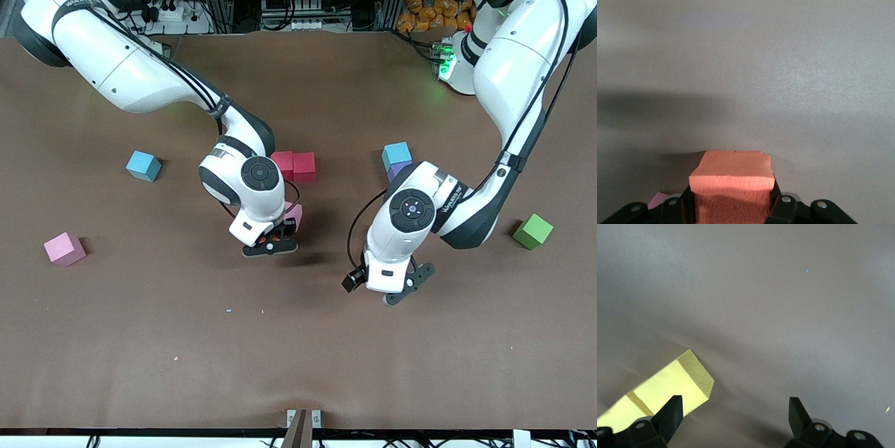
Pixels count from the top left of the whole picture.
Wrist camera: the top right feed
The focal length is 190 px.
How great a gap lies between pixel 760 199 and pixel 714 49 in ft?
0.431

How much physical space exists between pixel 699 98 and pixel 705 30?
0.204 feet

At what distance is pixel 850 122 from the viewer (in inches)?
7.36

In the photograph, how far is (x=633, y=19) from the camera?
0.171 metres

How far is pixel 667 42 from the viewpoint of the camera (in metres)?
0.174

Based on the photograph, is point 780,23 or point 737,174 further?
point 780,23

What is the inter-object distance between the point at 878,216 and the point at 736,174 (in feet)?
0.575

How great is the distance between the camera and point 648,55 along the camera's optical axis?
17.5cm

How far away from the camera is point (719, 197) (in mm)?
120

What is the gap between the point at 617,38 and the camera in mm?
172

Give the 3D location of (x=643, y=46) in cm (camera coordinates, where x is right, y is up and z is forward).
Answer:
(-9.3, 6.0, 17.4)

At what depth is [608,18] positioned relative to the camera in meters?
0.171

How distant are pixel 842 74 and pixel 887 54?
0.158ft

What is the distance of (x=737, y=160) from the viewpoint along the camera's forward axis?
0.152 metres

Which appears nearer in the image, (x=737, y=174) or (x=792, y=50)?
(x=737, y=174)

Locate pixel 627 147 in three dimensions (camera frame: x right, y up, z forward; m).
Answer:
(-0.111, -0.033, 0.181)

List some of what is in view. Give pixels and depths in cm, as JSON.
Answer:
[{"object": "orange block", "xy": [732, 182], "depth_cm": 11.9}]
